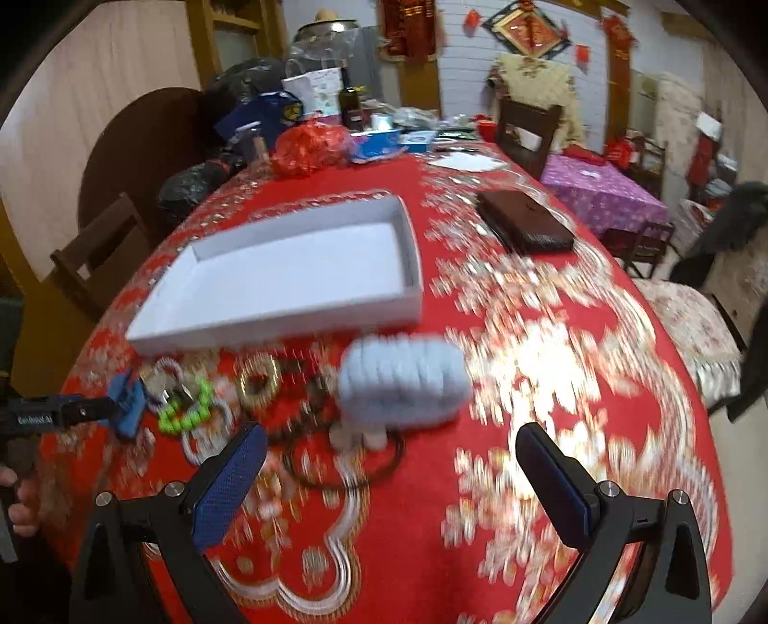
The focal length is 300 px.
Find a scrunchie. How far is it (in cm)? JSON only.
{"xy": [403, 379], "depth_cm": 16.2}
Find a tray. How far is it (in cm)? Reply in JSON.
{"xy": [287, 269], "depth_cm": 33.0}
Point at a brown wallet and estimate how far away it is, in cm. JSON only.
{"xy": [525, 225], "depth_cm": 31.0}
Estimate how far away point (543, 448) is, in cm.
8.7
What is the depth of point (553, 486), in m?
0.075
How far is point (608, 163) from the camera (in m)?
1.732
